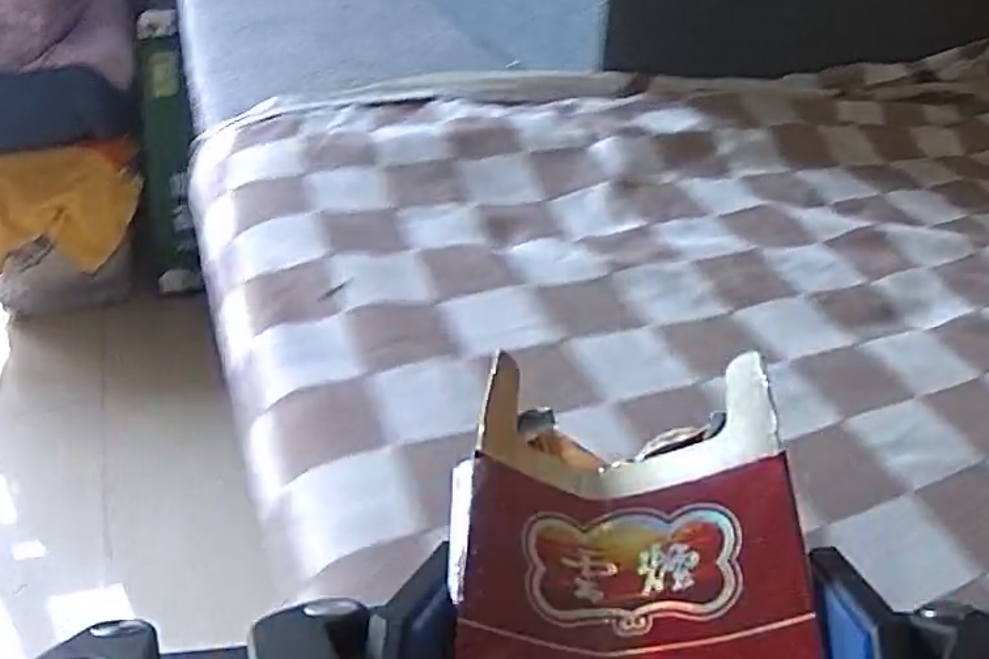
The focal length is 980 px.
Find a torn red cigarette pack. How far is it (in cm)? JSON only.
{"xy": [636, 642], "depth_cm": 12.5}
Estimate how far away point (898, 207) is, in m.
0.518
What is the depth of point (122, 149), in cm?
121.8
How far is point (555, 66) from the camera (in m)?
0.633
